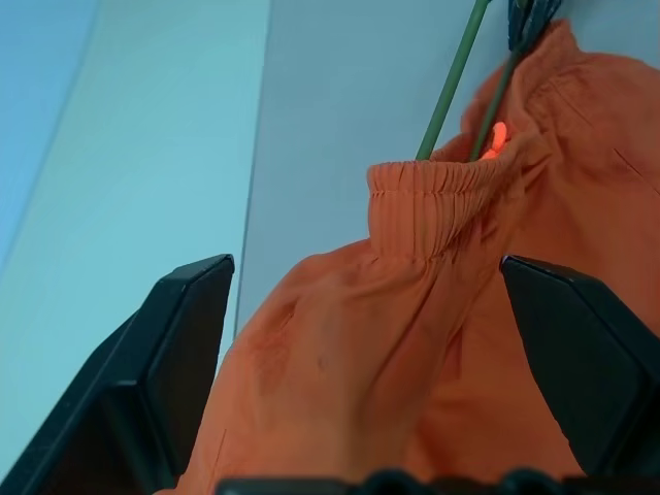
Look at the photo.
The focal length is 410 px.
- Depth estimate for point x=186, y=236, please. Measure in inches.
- 16.1 in
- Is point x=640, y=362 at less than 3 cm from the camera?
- No
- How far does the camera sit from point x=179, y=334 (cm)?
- 6.9 cm
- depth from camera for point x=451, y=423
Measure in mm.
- 208 mm
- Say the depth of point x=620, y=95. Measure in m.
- 0.240 m
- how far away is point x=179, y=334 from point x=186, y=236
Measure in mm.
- 362 mm
